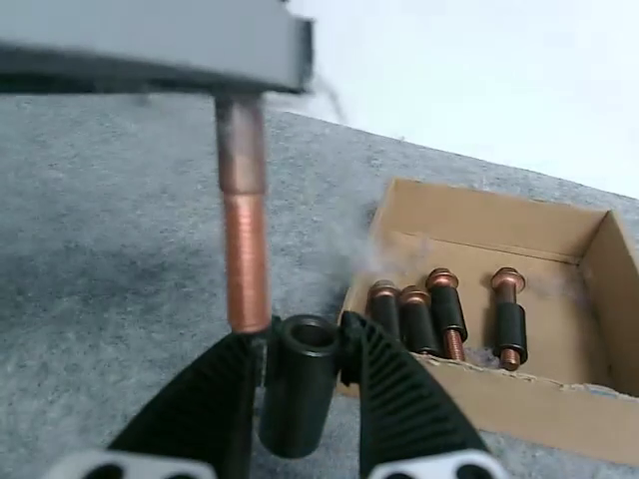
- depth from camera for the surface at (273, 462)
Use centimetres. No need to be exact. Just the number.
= 21
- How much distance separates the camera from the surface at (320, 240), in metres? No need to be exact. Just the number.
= 0.35
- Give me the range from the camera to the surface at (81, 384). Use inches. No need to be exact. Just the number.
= 9
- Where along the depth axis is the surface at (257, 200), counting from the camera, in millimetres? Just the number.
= 97
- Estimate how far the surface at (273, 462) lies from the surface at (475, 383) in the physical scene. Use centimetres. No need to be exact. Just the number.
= 10
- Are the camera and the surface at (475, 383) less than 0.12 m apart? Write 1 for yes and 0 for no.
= 0
